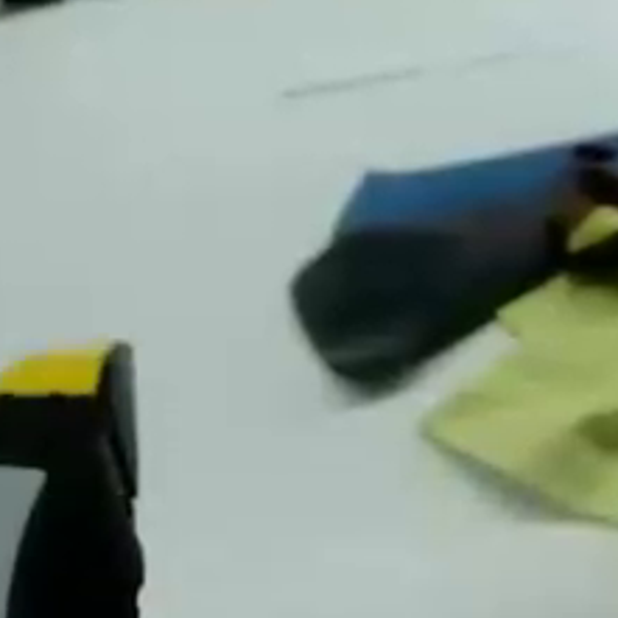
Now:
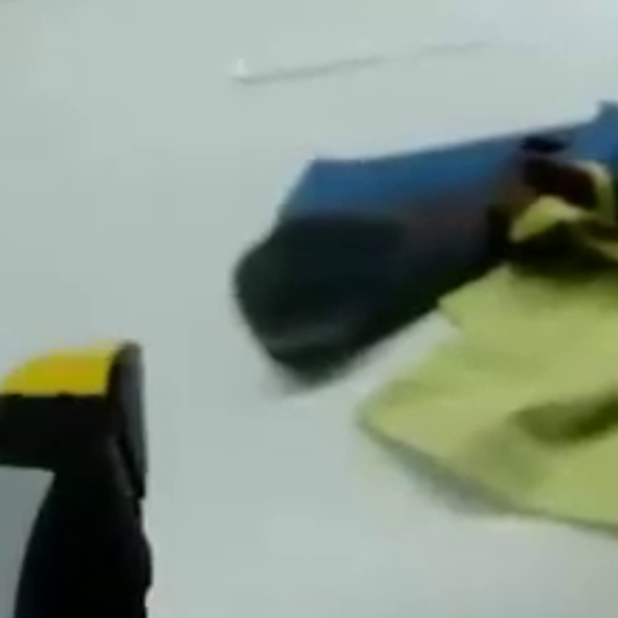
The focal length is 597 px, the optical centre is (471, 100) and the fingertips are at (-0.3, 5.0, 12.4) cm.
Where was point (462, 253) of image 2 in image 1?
[520, 264]
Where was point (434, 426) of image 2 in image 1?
[499, 437]
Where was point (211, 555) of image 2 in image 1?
[268, 566]
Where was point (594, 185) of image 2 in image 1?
out of view
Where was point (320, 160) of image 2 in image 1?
[372, 173]
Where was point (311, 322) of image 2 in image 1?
[370, 334]
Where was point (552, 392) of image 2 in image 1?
[613, 401]
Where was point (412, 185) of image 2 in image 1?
[468, 196]
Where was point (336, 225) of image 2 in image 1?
[393, 237]
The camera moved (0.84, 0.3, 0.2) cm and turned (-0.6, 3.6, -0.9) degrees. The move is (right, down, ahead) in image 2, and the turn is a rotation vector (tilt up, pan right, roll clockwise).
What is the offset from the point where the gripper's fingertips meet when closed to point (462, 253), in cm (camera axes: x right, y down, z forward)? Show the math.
In image 1: (520, 264)
Lens distortion: small
Corrected for the turn = (520, 264) rotated by (0.6, -3.6, 0.9) degrees = (480, 257)
Disparity in x = 480 − 462 = 18 px
Pixels from centre = 480 − 471 = 9 px
Depth = (focal length × move right − pixels from centre × move ahead) ÷ disparity = (597 × 0.84 − 9 × 0.2) ÷ 18 = (501.48 − 1.8) ÷ 18 = 499.68 ÷ 18 = 27.8 cm
Right of the camera ≈ -0.4 cm
Down from the camera ≈ 7.3 cm
Offset = (right, down, depth) − fingertips = (-0.4, 7.3, 27.8) − (-0.3, 5.0, 12.4) = (-0.1, 2.3, 15.4) cm
If I closed now, would that point be between the fingertips? no
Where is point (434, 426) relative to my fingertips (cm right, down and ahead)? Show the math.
In image 1: (499, 437)
Lens distortion: too large to triangulate
Estimated depth ≈ 19.4 cm
Right of the camera ≈ -1.3 cm
Down from the camera ≈ 11.9 cm
Offset = (right, down, depth) − fingertips = (-1.3, 11.9, 19.4) − (-0.3, 5.0, 12.4) = (-1.0, 6.9, 7.0) cm
If I closed now, would that point be between the fingertips? no
